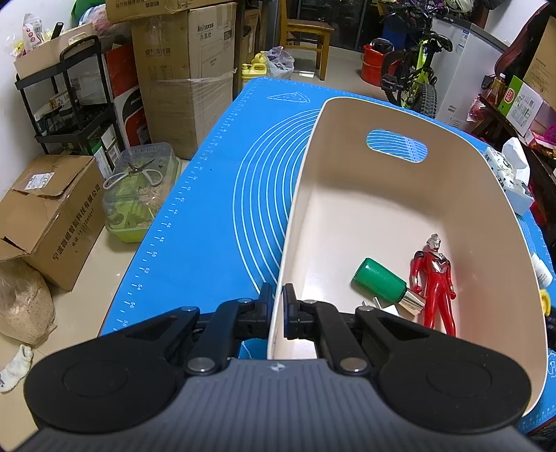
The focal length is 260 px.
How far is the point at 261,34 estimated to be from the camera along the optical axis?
1.452m

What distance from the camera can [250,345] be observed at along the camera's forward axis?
0.194 metres

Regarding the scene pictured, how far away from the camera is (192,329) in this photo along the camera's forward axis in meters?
0.078

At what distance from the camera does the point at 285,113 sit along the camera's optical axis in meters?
0.441

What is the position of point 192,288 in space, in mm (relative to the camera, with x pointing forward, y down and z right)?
(229, 56, -81)

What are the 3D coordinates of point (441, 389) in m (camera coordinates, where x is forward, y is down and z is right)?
(0.043, 0.038, 0.038)

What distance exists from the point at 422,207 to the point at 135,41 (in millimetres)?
970

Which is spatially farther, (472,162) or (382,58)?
(382,58)

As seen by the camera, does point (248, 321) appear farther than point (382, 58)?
No

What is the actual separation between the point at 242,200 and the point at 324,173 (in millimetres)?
105

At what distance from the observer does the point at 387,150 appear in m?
0.404

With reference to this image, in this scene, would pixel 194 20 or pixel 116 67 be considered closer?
pixel 194 20

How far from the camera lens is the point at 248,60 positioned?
4.406ft

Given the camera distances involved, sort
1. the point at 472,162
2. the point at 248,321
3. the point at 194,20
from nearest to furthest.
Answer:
the point at 248,321 → the point at 472,162 → the point at 194,20

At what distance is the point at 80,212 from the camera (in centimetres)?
62.8

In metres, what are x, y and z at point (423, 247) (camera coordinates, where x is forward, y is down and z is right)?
(0.281, 0.024, 0.176)

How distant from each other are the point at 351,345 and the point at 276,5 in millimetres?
2004

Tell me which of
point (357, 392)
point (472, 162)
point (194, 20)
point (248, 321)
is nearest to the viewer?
point (357, 392)

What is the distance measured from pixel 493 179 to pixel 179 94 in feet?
3.012

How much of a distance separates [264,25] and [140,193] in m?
1.527

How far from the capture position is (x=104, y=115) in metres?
0.710

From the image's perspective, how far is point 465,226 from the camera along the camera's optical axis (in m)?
0.246

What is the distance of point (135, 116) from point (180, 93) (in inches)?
9.91
